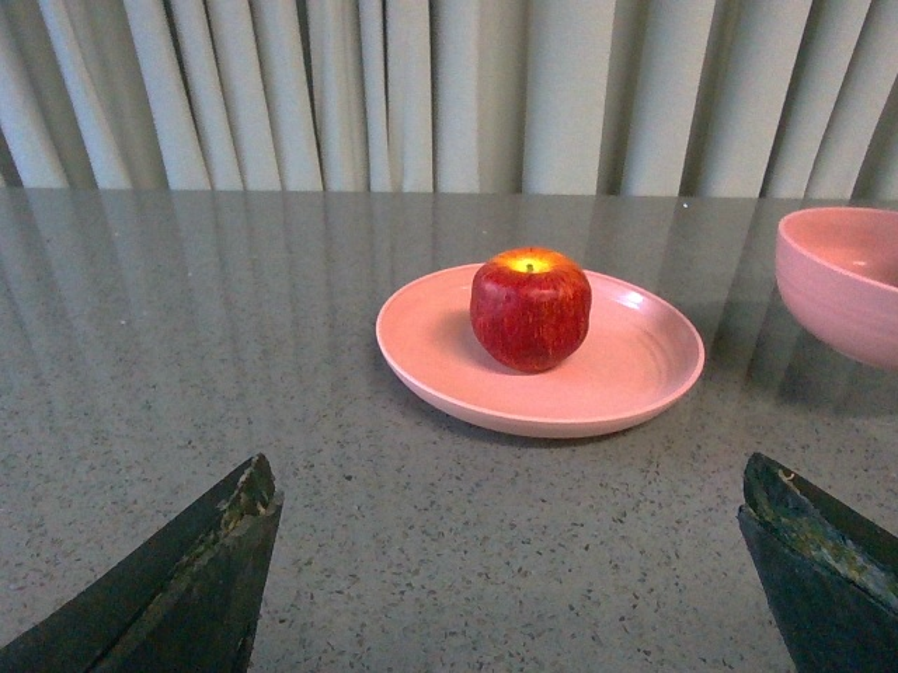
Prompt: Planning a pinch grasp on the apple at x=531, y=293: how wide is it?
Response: 0.067 m

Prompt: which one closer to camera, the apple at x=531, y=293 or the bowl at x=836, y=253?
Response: the apple

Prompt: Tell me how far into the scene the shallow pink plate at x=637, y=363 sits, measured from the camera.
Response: 0.348 m

